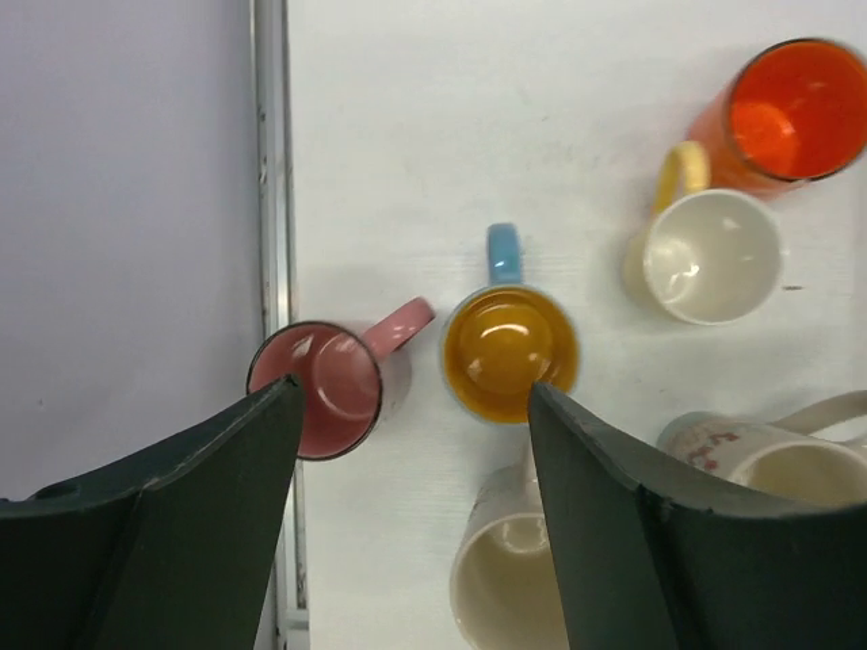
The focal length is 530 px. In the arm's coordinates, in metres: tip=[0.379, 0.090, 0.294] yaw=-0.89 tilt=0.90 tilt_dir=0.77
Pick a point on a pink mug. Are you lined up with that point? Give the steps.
Pink mug: at (354, 371)
Spot straight below the gripper: (461, 360)
Error right in the picture ≈ -0.093 m
Error up in the picture ≈ -0.013 m
Picture right, in the arm's axes = (cos(yaw), sin(yaw)) = (cos(-0.89), sin(-0.89)) = (0.629, -0.777)
Picture up, in the arm's axes = (-sin(yaw), cos(yaw)) = (0.777, 0.629)
Move = error right * picture right + error up * picture up = -0.093 * (0.629, -0.777) + (-0.013) * (0.777, 0.629) = (-0.069, 0.064) m
Target = tip + move = (0.379, 0.090) + (-0.069, 0.064) = (0.310, 0.154) m
Distance to move = sqrt((-0.069)^2 + 0.064^2) = 0.094 m
Lined up (within 0.02 m)? 0.094 >= 0.02, so no
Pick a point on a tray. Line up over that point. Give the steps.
Tray: at (450, 118)
Spot straight below the gripper: (461, 360)
Error right in the picture ≈ -0.015 m
Error up in the picture ≈ 0.193 m
Picture right, in the arm's axes = (cos(yaw), sin(yaw)) = (cos(-0.89), sin(-0.89)) = (0.629, -0.777)
Picture up, in the arm's axes = (-sin(yaw), cos(yaw)) = (0.777, 0.629)
Move = error right * picture right + error up * picture up = -0.015 * (0.629, -0.777) + 0.193 * (0.777, 0.629) = (0.141, 0.133) m
Target = tip + move = (0.379, 0.090) + (0.141, 0.133) = (0.520, 0.223) m
Distance to move = sqrt(0.141^2 + 0.133^2) = 0.194 m
Already lined up (within 0.02 m)? 0.194 >= 0.02, so no
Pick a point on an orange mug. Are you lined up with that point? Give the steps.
Orange mug: at (783, 127)
Spot straight below the gripper: (461, 360)
Error right in the picture ≈ 0.233 m
Error up in the picture ≈ 0.173 m
Picture right, in the arm's axes = (cos(yaw), sin(yaw)) = (cos(-0.89), sin(-0.89)) = (0.629, -0.777)
Picture up, in the arm's axes = (-sin(yaw), cos(yaw)) = (0.777, 0.629)
Move = error right * picture right + error up * picture up = 0.233 * (0.629, -0.777) + 0.173 * (0.777, 0.629) = (0.281, -0.072) m
Target = tip + move = (0.379, 0.090) + (0.281, -0.072) = (0.660, 0.018) m
Distance to move = sqrt(0.281^2 + (-0.072)^2) = 0.290 m
Lined up (within 0.02 m)? 0.290 >= 0.02, so no
